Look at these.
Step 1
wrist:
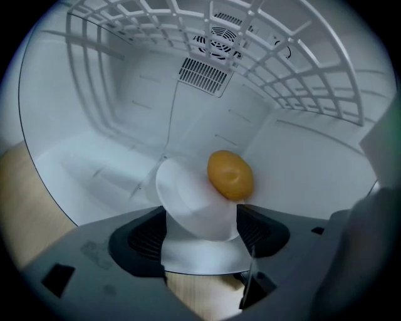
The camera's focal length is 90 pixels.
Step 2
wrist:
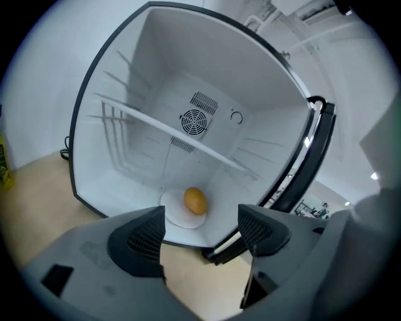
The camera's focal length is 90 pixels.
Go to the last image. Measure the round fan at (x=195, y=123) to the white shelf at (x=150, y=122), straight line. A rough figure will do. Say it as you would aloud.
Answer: Six inches
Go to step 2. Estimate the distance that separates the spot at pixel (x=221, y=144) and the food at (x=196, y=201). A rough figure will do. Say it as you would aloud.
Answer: Eight inches
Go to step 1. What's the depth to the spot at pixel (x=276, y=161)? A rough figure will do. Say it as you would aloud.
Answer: Five inches
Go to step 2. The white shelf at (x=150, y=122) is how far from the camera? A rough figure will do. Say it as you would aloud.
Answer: Five inches
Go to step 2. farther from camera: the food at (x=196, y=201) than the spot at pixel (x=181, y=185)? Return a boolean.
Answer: False
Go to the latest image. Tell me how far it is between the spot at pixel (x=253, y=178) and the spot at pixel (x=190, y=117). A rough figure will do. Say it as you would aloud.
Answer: Nine inches
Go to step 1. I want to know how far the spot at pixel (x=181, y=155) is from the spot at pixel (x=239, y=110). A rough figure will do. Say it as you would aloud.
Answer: Six inches
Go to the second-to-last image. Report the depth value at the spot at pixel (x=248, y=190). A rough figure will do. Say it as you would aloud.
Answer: Five inches
